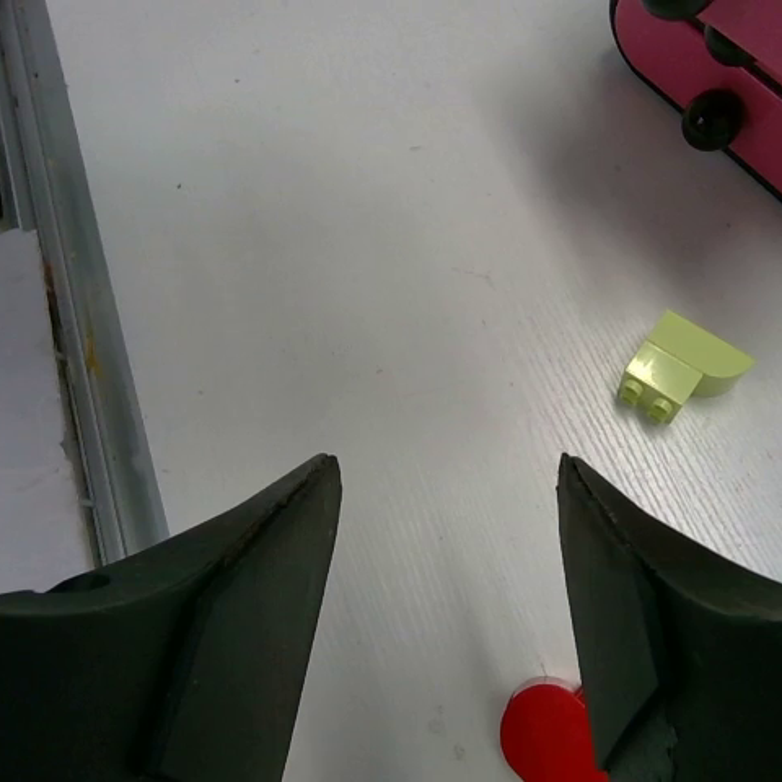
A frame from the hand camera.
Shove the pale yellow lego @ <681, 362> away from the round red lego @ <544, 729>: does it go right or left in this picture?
Right.
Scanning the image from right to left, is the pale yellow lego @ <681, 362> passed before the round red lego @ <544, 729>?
Yes.
